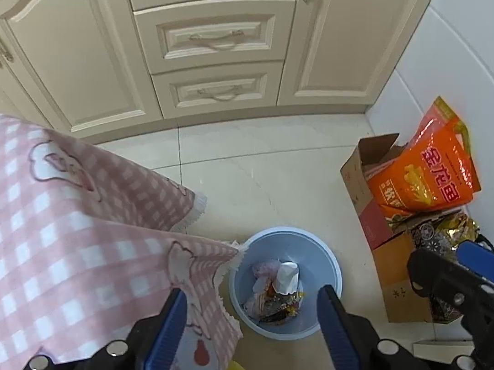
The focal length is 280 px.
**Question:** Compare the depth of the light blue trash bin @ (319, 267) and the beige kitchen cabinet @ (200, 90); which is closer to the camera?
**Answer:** the light blue trash bin

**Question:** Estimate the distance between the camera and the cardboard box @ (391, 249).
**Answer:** 74.3 cm

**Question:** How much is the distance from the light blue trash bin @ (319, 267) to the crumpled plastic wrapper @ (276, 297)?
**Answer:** 17.9 cm

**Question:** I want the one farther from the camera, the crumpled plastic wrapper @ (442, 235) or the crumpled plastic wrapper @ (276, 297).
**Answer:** the crumpled plastic wrapper @ (276, 297)

